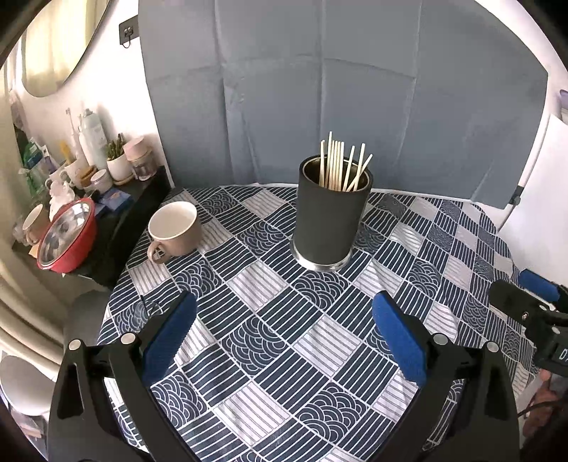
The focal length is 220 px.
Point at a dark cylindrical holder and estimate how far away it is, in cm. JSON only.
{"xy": [328, 215], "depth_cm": 29.2}
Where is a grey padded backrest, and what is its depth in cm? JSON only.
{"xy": [442, 92], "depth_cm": 31.2}
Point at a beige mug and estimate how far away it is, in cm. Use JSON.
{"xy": [164, 226], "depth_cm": 37.6}
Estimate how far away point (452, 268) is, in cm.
36.6
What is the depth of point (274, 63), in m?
0.327
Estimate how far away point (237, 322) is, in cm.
30.4
